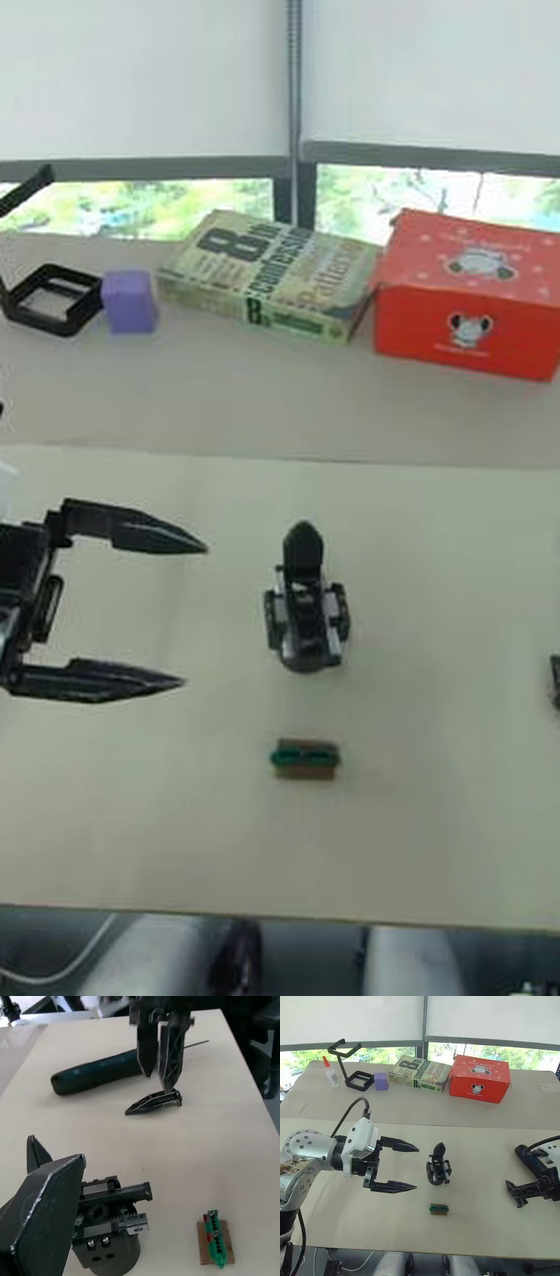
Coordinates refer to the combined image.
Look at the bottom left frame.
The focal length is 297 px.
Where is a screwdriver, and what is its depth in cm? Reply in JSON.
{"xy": [98, 1073], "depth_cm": 43.0}
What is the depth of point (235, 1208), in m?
0.28
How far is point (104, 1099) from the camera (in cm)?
42.6
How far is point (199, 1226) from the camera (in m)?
0.27
